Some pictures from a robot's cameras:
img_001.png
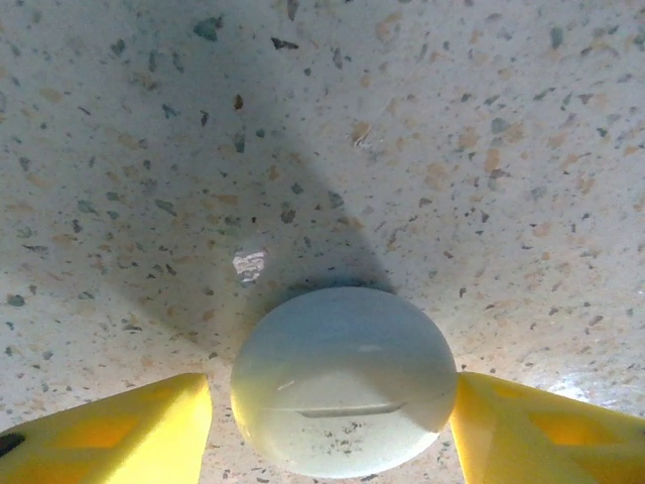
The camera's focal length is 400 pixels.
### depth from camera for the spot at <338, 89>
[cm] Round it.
7 centimeters

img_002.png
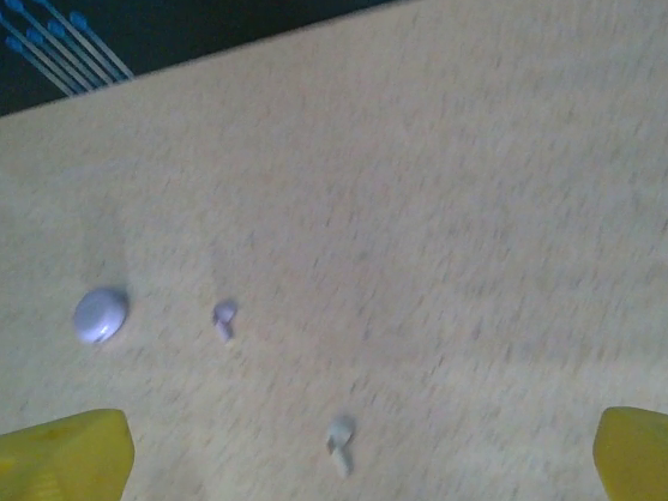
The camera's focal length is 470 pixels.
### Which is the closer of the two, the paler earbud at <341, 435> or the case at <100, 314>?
the paler earbud

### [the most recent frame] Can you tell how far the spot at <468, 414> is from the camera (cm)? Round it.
27 centimeters

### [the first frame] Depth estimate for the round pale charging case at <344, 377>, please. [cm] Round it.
7 centimeters

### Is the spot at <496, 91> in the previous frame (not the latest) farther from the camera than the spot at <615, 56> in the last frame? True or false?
false

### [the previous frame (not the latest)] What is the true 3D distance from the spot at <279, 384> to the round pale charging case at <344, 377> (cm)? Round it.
1 centimeter

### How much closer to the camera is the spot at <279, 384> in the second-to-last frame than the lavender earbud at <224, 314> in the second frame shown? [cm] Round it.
31 centimeters

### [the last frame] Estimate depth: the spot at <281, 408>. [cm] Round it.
32 centimeters

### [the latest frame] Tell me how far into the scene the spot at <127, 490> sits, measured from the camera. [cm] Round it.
34 centimeters

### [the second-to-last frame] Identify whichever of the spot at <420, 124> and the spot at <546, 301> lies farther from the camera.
the spot at <546, 301>

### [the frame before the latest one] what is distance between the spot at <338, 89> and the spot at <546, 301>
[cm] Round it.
7 centimeters

